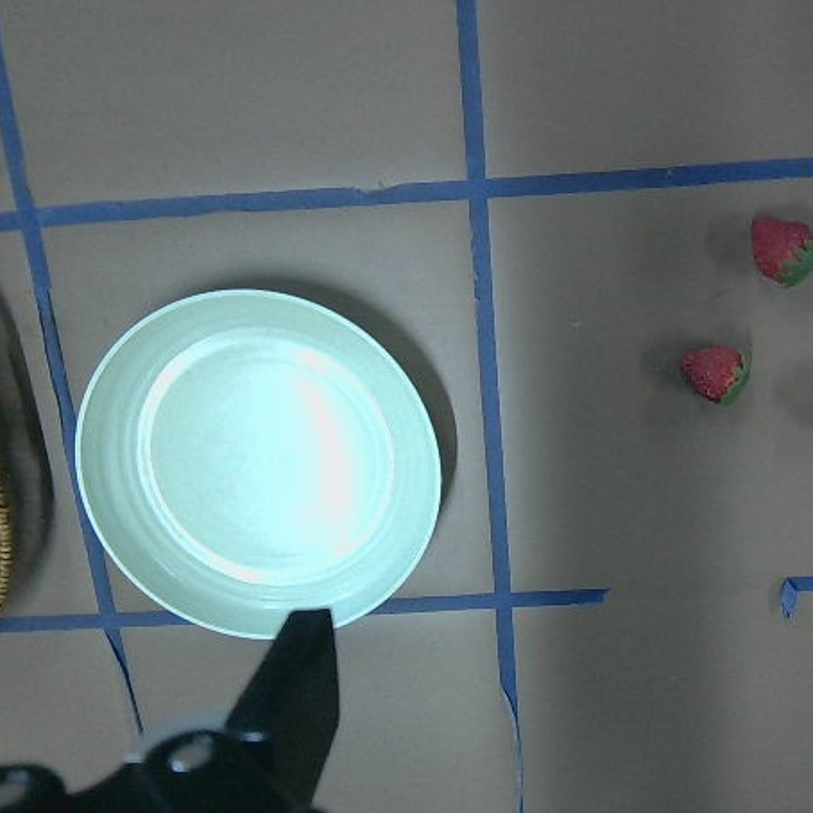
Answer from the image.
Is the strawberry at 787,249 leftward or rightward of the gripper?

Right.

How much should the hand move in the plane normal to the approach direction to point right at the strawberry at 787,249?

Right 11.2 centimeters, up 7.1 centimeters.

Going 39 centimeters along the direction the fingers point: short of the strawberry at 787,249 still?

No.

